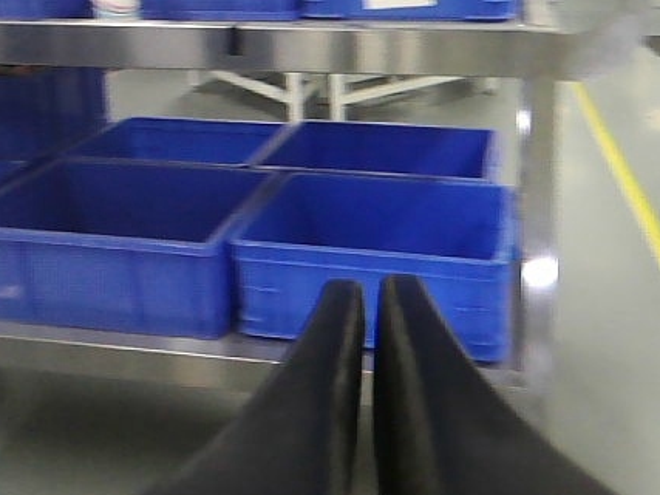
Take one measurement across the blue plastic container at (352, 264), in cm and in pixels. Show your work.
Actual span ≈ 40.0 cm
Edges: (236, 259), (511, 273)
Span in the image = √((511 − 236)² + (273 − 259)²) = 275 px
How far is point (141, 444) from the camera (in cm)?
151.8
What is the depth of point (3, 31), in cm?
101.9
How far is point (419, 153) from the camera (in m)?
1.586
